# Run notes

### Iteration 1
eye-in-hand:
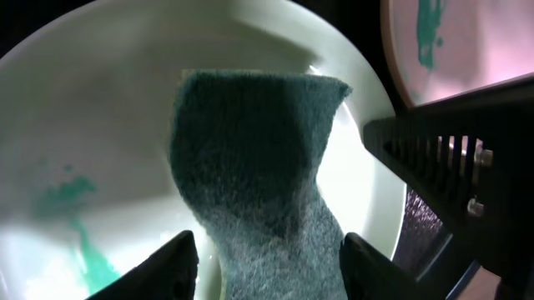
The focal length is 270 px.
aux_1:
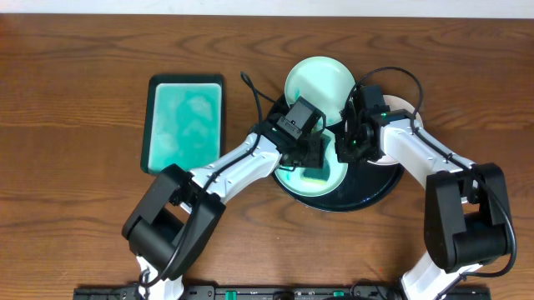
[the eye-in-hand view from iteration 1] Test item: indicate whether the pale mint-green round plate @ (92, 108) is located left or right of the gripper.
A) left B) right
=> A) left

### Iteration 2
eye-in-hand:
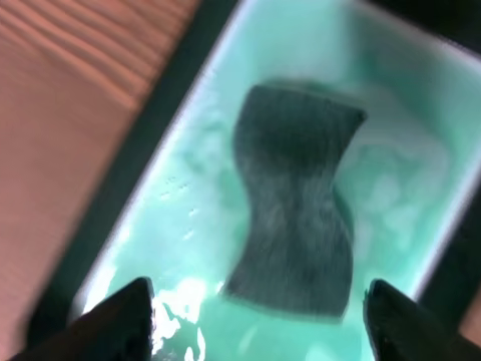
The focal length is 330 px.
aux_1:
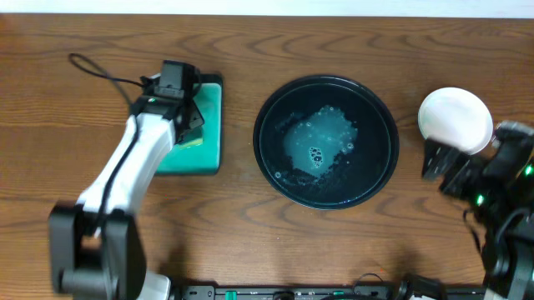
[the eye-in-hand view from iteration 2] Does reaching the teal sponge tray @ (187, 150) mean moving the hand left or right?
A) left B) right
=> A) left
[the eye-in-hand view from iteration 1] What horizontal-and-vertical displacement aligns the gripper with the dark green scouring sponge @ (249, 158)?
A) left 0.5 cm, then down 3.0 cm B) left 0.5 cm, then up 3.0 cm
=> B) left 0.5 cm, then up 3.0 cm
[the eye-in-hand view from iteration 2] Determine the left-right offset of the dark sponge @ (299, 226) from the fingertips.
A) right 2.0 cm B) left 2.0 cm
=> A) right 2.0 cm
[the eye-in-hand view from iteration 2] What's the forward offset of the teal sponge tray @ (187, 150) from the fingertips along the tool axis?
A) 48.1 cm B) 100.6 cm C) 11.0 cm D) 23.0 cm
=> C) 11.0 cm
